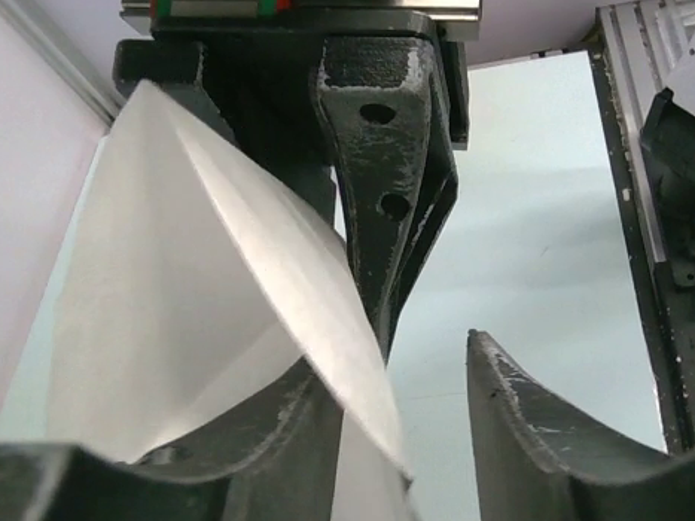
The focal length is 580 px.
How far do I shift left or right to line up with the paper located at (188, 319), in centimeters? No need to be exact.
5 centimeters to the left

